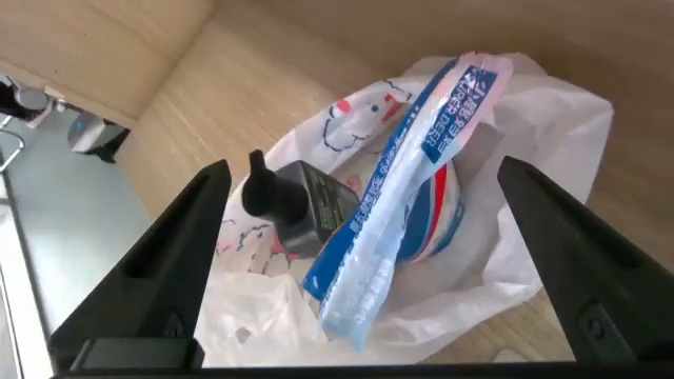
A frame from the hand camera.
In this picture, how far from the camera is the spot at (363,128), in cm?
30.2 centimetres, roughly.
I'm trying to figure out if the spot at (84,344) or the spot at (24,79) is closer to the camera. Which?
That would be the spot at (84,344).
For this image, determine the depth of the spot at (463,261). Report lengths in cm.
Its depth is about 25.9 centimetres.
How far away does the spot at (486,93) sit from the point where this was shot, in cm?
Its depth is about 13.9 centimetres.
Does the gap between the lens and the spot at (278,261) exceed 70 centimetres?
No.
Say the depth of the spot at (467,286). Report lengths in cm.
I'd say 24.8 centimetres.
